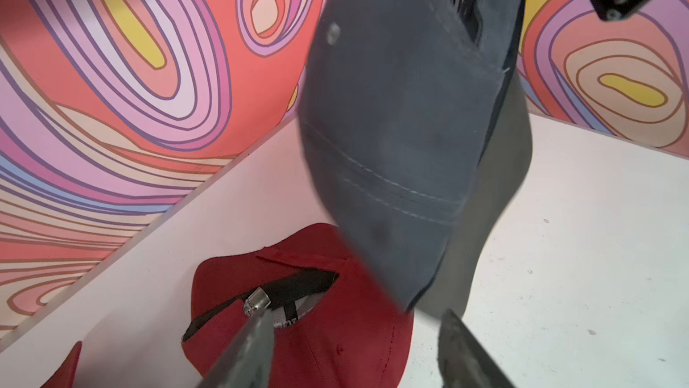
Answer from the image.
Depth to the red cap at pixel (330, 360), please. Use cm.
Estimated at 26.7 cm.
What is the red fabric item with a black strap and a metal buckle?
a red cap
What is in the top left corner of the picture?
It is a surface with a colourful, swirling pattern.
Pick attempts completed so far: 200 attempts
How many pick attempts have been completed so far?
200 attempts
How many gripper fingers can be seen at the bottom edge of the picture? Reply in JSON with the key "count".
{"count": 2}
